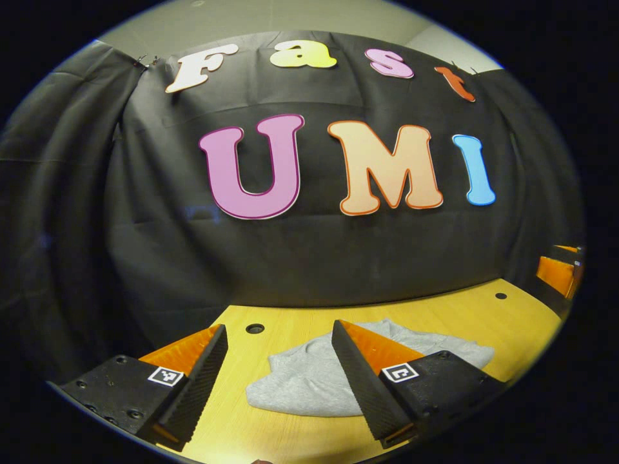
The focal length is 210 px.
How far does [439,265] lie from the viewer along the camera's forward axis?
544mm

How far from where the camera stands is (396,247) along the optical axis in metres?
0.543

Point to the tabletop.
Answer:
(471, 316)

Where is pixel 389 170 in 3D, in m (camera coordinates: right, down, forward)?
(0.220, -0.184, 0.503)

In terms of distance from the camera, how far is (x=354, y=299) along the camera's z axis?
0.591m

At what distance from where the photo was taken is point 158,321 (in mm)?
555

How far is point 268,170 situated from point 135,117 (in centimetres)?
57.8

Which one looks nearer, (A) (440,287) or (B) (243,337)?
(B) (243,337)

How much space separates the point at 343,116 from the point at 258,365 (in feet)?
2.446

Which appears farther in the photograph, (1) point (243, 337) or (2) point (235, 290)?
(2) point (235, 290)

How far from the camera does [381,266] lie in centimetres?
55.7

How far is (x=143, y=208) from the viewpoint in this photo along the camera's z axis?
487 millimetres

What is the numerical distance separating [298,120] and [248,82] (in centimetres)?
24.6

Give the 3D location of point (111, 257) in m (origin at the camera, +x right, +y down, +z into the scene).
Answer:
(-0.717, 0.106, 0.488)

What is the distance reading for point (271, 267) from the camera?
0.570m

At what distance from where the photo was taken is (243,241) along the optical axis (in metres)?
0.551

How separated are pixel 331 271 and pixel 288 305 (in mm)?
191
